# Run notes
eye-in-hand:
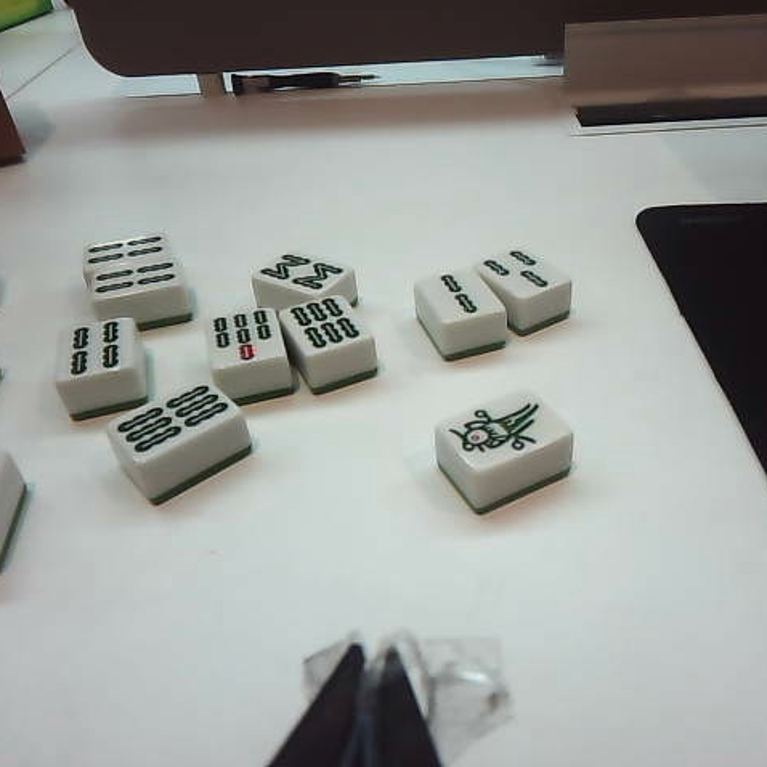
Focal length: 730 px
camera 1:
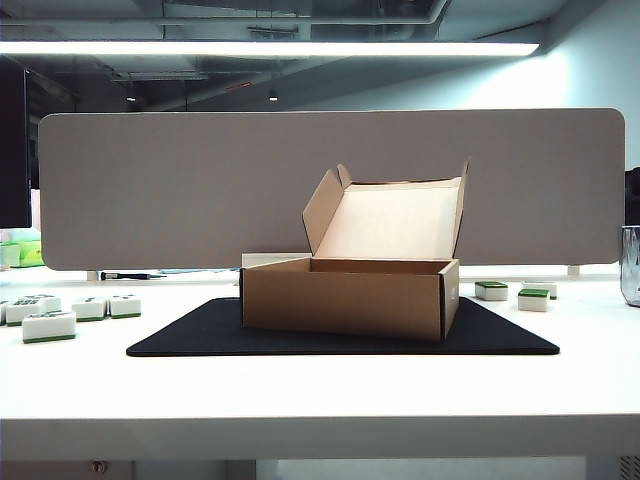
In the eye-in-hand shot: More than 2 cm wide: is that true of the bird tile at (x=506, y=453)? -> yes
